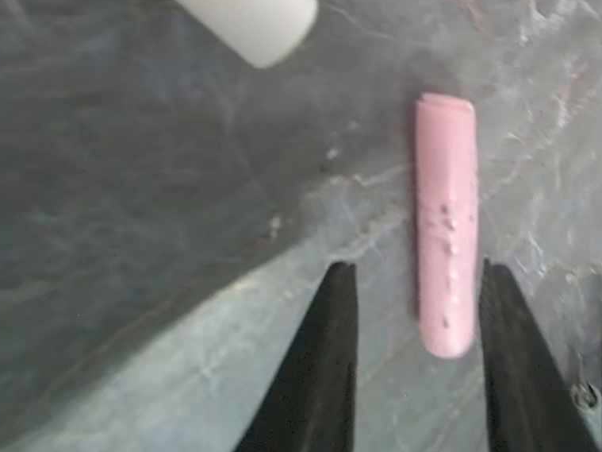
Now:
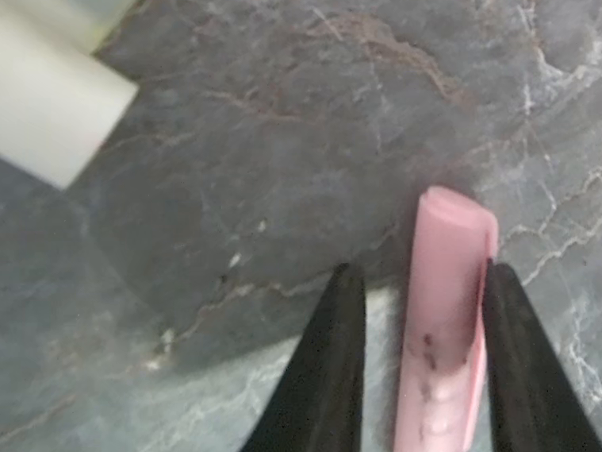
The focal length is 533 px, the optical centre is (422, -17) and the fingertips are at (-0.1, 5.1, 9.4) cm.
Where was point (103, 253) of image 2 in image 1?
[239, 143]
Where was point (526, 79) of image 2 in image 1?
[523, 20]
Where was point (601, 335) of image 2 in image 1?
[547, 223]
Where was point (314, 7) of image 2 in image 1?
out of view
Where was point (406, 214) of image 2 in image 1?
[441, 120]
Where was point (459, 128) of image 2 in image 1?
[483, 53]
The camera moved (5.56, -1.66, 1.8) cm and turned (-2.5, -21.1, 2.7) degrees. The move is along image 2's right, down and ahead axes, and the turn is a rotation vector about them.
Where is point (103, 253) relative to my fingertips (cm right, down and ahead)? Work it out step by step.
Same point in image 1: (239, 143)
Lens distortion: small
Without the rotation = (239, 143) rotated by (2.5, 21.1, -2.7) degrees = (449, 114)
Parallax in x = 449 − 103 = 346 px
Pixels from centre = 449 − 422 = 27 px
Depth = (focal length × move right − pixels from centre × move ahead) ÷ parallax = (533 × 5.56 − 27 × 1.8) ÷ 346 = (2963.48 − 48.6) ÷ 346 = 2914.88 ÷ 346 = 8.4 cm
Right of the camera ≈ -5.1 cm
Down from the camera ≈ 4.0 cm
From the fingertips = (right, down, depth) − fingertips = (-5.1, 4.0, 8.4) − (-0.1, 5.1, 9.4) = (-5.0, -1.1, -1.0) cm
If I closed now, would that point be between the fingertips? maybe
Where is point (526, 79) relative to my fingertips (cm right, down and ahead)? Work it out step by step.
Same point in image 1: (523, 20)
Lens distortion: small
Without the rotation = (523, 20) rotated by (2.5, 21.1, -2.7) degrees = (754, -10)
Parallax in x = 754 − 526 = 228 px
Pixels from centre = 754 − 422 = 332 px
Depth = (focal length × move right − pixels from centre × move ahead) ÷ parallax = (533 × 5.56 − 332 × 1.8) ÷ 228 = (2963.48 − 597.6) ÷ 228 = 2365.88 ÷ 228 = 10.4 cm
Right of the camera = (x − centre x) × depth ÷ focal length = (526 − 422) × 10.4 ÷ 533 = 2.0 cm
Down from the camera = (y − centre y) × depth ÷ focal length = (79 − (-17)) × 10.4 ÷ 533 = 1.9 cm
From the fingertips = (right, down, depth) − fingertips = (2.0, 1.9, 10.4) − (-0.1, 5.1, 9.4) = (2.1, -3.2, 1.0) cm
If I closed now, would that point be between the fingertips? no
